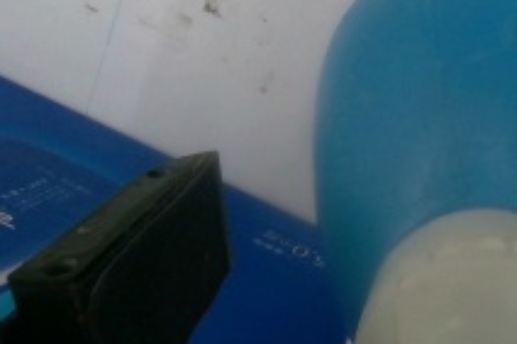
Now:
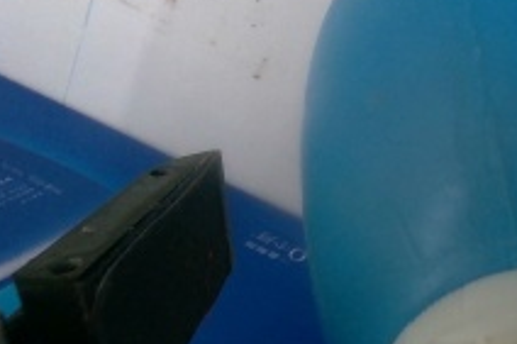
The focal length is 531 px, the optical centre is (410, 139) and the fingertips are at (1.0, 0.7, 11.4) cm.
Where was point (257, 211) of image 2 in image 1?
[260, 212]
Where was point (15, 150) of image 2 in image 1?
[48, 155]
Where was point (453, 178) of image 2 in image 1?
[422, 152]
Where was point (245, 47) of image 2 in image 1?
[252, 63]
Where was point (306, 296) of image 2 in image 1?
[309, 288]
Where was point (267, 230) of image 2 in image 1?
[271, 229]
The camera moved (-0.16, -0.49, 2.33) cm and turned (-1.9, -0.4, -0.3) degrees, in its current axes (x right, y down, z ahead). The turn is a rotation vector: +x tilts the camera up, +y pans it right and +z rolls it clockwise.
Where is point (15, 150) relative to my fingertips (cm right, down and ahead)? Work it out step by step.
Same point in image 1: (48, 155)
Lens distortion: small
With the camera's turn undone = (48, 155) rotated by (1.9, 0.4, 0.3) degrees = (54, 135)
Disparity in x = 54 - 15 = 39 px
Pixels from centre = 54 - 410 = -356 px
Depth = (focal length * move right - pixels from centre * move ahead) / disparity = (531 * (-0.16) - (-356) * 2.33) / 39 = (-84.96 - (-829.48)) / 39 = 744.52 / 39 = 19.1 cm
Right of the camera ~ -14.4 cm
Down from the camera ~ 0.4 cm
From the fingertips = (right, down, depth) - fingertips = (-14.4, 0.4, 19.1) - (1.0, 0.7, 11.4) = (-15.4, -0.3, 7.7) cm
Would the fingertips close on that exact spot? no
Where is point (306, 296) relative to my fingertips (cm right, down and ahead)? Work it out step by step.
Same point in image 1: (309, 288)
Lens distortion: small
With the camera's turn undone = (309, 288) rotated by (1.9, 0.4, 0.3) degrees = (313, 268)
Disparity in y = 268 - 296 = -28 px
Pixels from centre = 268 - 139 = 129 px
Depth = (focal length * move down - pixels from centre * move ahead) / disparity = (531 * (-0.49) - 129 * 2.33) / (-28) = (-260.19 - 300.57) / (-28) = -560.76 / (-28) = 20.0 cm
Right of the camera = (x - centre x) * depth / focal length = (306 - 410) * 20.0 / 531 = -3.9 cm
Down from the camera = (y - centre y) * depth / focal length = (296 - 139) * 20.0 / 531 = 5.9 cm
From the fingertips = (right, down, depth) - fingertips = (-3.9, 5.9, 20.0) - (1.0, 0.7, 11.4) = (-4.9, 5.2, 8.6) cm
Would the fingertips close on that exact spot? no
